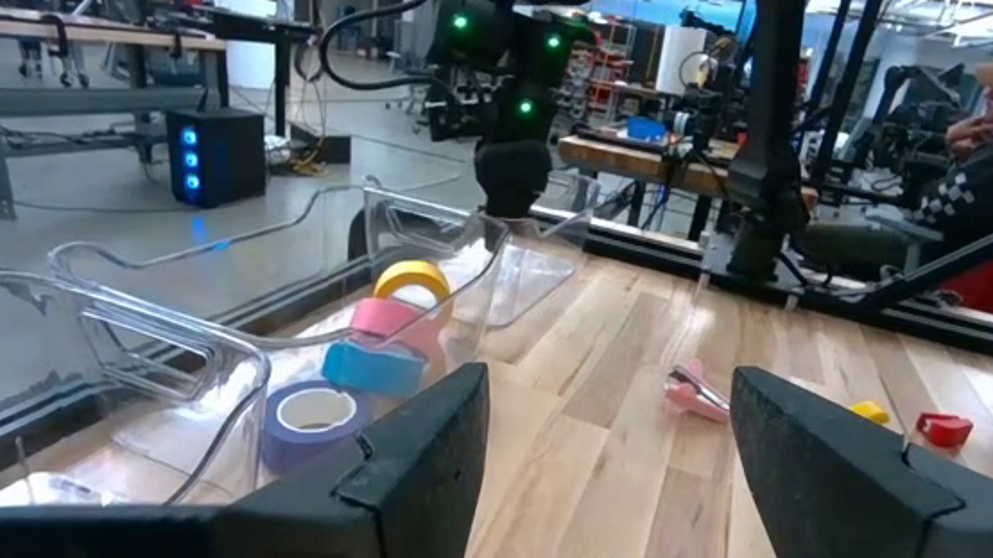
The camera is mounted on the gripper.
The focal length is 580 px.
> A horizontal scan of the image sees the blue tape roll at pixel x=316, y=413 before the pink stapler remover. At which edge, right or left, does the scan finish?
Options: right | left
right
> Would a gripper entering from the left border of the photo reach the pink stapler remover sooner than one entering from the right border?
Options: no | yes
no
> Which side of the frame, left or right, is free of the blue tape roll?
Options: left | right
right
